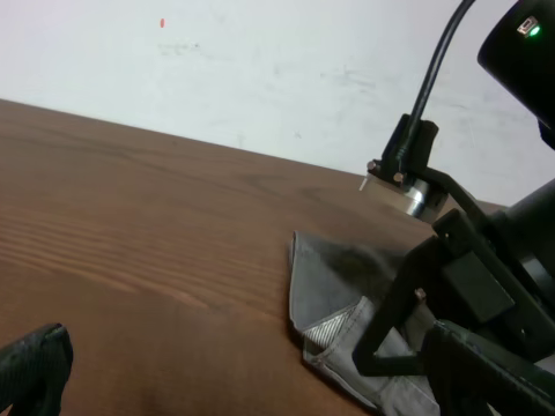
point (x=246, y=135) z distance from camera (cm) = 60.6
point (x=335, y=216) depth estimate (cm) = 50.1
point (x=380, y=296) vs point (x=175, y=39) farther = point (x=175, y=39)
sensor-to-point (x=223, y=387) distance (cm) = 26.3
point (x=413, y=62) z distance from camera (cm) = 54.0
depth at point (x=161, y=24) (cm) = 52.5
